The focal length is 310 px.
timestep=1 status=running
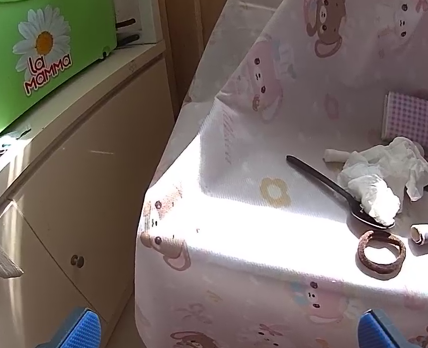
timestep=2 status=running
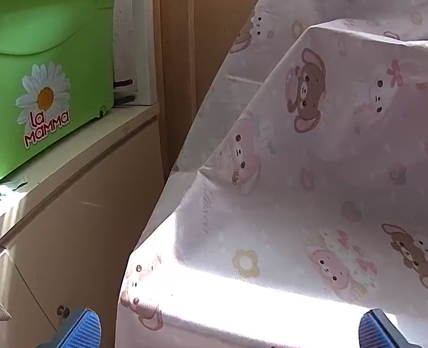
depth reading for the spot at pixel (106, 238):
0.528 metres.
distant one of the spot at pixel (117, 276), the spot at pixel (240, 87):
The spot at pixel (117, 276).
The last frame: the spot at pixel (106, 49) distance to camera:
0.526 metres.
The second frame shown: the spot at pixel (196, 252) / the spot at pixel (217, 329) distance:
0.082 metres.
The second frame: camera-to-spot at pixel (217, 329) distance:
0.204 metres.
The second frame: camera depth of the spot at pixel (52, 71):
0.404 metres.
